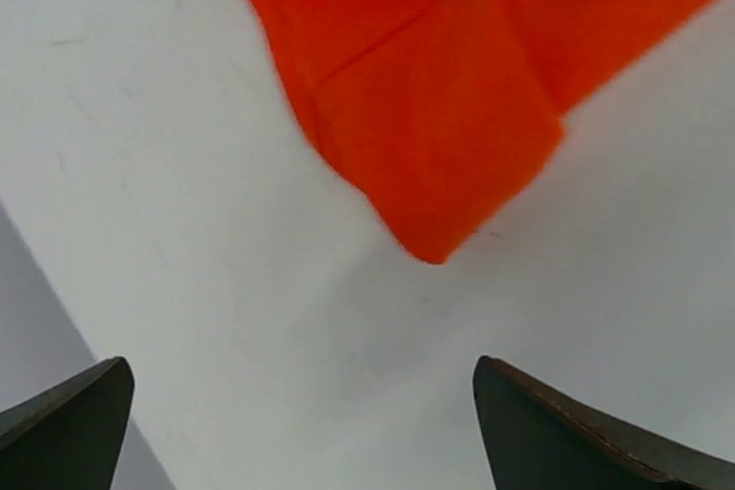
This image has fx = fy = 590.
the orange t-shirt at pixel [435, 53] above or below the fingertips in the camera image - above
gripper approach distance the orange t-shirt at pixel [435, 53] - 9.5 centimetres
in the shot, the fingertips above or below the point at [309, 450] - above
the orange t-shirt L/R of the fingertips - right
